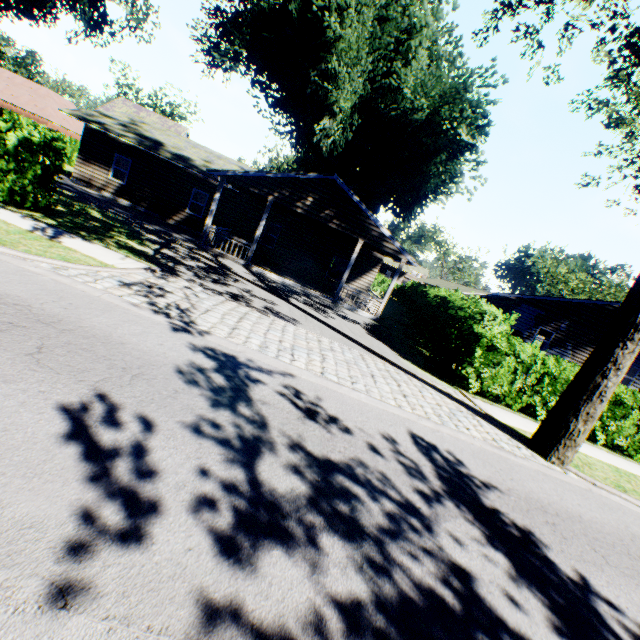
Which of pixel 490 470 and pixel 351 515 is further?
pixel 490 470

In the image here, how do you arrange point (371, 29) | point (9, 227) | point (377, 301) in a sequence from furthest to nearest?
point (371, 29), point (377, 301), point (9, 227)

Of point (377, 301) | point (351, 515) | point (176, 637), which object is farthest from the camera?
point (377, 301)

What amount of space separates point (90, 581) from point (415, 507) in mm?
3309

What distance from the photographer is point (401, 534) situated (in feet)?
11.2

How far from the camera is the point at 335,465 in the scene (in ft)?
13.3

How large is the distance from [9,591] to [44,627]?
298 mm

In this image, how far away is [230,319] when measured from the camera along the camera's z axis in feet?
24.6

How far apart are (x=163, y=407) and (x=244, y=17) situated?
35292 mm

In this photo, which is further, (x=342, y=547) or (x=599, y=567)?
(x=599, y=567)

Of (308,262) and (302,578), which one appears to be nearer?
(302,578)

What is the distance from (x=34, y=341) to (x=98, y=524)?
2.74 metres

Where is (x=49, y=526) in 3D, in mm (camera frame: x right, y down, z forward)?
(-1814, 1385, 2146)

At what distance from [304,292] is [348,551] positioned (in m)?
14.2

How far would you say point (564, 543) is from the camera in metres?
4.53

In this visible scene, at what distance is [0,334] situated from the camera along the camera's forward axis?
3738 mm

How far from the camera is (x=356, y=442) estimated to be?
15.7ft

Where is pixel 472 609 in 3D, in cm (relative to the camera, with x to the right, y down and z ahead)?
(138, 262, 290)

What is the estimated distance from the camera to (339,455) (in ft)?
14.1

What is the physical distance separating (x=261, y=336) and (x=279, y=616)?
215 inches

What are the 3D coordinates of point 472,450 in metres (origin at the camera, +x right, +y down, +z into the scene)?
(2.97, 2.55, 6.24)

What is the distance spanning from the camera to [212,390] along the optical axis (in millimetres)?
4473

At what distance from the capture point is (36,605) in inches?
69.8
